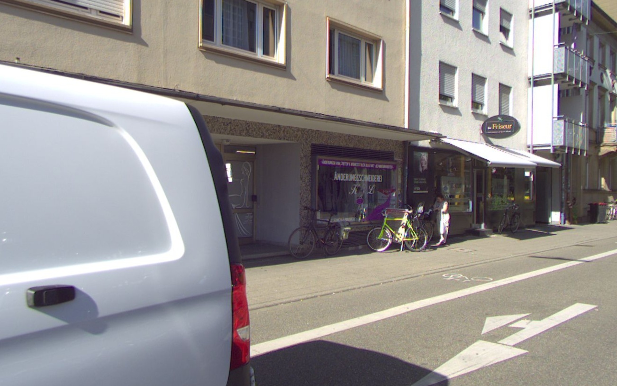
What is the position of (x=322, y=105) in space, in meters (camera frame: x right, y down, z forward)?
(0.36, -2.02, 11.42)

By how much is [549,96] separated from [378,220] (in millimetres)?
11619

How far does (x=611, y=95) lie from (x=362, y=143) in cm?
2336

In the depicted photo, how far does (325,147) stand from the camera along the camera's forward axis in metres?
11.5

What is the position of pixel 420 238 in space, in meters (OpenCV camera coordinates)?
(2.92, 1.13, 12.66)

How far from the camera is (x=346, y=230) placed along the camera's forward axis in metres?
11.0

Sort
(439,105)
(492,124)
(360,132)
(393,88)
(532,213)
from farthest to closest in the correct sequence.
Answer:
1. (532,213)
2. (492,124)
3. (439,105)
4. (393,88)
5. (360,132)

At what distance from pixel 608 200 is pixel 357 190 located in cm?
2295

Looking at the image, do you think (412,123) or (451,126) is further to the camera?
(451,126)

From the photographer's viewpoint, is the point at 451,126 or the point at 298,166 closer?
the point at 298,166

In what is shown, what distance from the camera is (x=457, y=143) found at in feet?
50.0

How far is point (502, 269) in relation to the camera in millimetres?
10172

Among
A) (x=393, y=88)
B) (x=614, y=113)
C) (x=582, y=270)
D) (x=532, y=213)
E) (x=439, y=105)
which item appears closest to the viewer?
(x=582, y=270)

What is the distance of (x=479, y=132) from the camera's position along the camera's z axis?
17.4 meters

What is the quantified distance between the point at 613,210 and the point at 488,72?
16.5 m

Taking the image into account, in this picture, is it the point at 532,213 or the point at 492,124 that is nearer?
the point at 492,124

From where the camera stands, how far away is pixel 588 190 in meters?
26.3

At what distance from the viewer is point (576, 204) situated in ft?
79.3

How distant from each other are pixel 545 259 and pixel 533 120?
1058 centimetres

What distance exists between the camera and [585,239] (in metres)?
17.3

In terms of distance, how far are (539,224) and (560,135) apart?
3.87 meters

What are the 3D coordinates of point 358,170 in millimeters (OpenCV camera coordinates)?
(1378, -597, 13260)

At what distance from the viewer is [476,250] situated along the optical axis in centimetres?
1318
